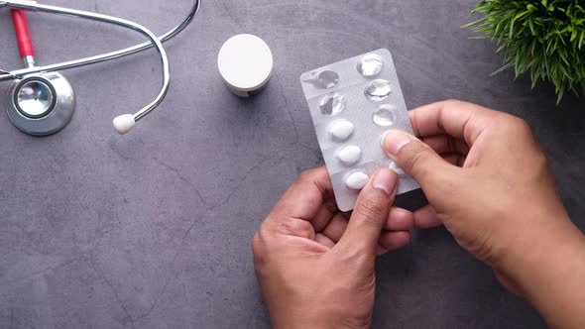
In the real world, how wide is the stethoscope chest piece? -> about 4.5 cm
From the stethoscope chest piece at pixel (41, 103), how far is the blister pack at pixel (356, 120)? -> about 20.8 cm
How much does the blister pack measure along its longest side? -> about 9.2 cm
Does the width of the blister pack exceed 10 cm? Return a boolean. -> false
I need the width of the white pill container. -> about 3.5 cm
